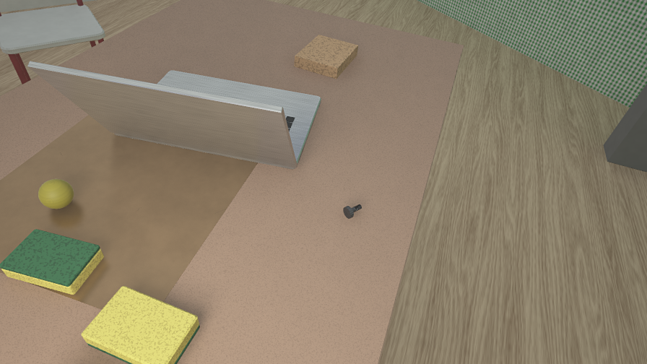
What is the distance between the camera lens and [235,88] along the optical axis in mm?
842

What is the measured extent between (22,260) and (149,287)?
15.5 cm

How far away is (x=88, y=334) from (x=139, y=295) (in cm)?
6.2

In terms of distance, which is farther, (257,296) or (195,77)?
(195,77)

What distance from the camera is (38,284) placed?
49.8 centimetres

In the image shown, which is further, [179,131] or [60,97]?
[60,97]

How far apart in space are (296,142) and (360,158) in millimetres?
118

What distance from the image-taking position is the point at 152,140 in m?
0.710

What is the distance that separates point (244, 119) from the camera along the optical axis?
0.536 meters

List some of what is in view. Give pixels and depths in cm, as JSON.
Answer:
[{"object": "box", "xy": [326, 56], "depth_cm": 94.4}, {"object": "laptop", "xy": [194, 113], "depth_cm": 55.1}, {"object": "sponge", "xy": [53, 261], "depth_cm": 50.0}]

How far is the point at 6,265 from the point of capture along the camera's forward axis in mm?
492

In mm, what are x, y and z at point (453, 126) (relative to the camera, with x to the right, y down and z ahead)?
(798, -338, 2504)

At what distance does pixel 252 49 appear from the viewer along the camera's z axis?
0.999 meters

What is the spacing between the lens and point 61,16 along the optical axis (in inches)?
83.18

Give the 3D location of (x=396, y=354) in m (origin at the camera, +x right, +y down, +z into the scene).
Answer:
(0.256, 0.609, 1.441)

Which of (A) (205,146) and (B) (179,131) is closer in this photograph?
(B) (179,131)

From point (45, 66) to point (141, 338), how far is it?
360 mm

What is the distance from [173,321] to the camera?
457 millimetres
